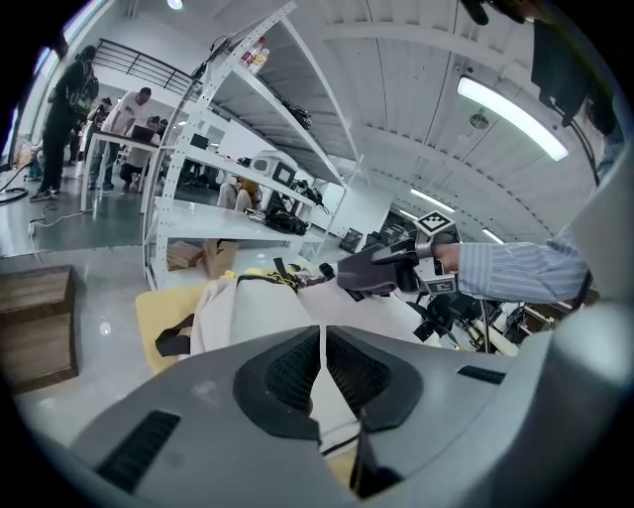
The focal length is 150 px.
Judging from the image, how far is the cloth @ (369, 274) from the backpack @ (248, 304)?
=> The distance is about 10.2in.
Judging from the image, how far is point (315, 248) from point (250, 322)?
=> The distance is about 88.3in.
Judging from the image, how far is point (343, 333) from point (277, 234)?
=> The distance is about 50.7in.
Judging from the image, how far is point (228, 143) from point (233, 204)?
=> The distance is about 149.4in.
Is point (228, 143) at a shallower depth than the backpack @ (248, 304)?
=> nope
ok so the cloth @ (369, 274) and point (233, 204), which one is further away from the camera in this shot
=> Probably point (233, 204).
